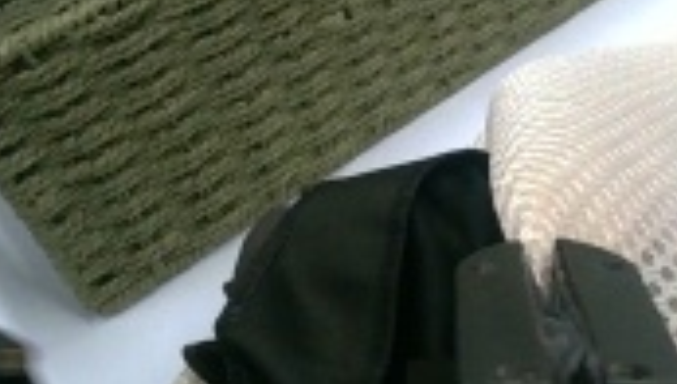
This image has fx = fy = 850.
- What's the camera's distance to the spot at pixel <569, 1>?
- about 41.8 centimeters
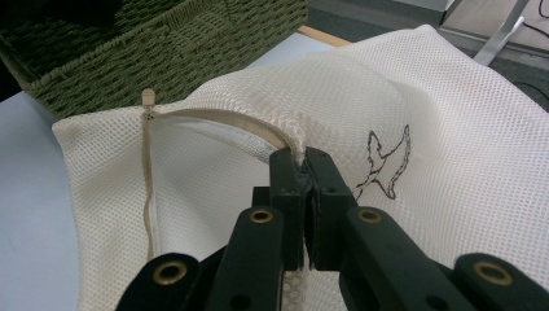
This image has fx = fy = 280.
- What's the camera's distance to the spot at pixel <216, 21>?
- about 34.2 centimeters
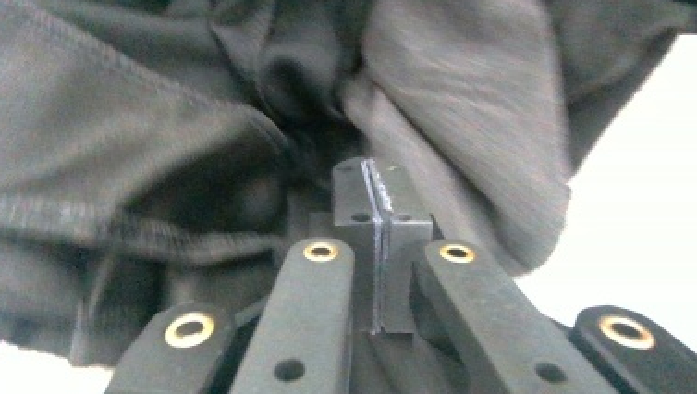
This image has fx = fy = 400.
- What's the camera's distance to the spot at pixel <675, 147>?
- about 28.2 centimeters
